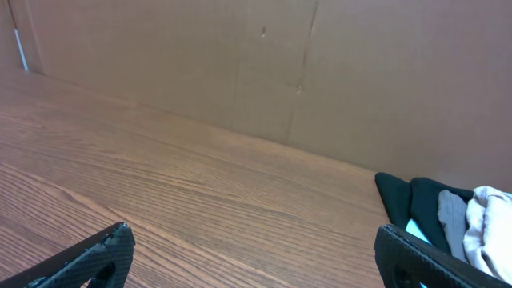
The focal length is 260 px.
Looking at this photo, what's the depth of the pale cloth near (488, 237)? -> Estimated at 33.5 cm.
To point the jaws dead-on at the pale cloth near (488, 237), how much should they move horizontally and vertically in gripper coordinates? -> Move 30.5 cm to the right and 18.0 cm down.
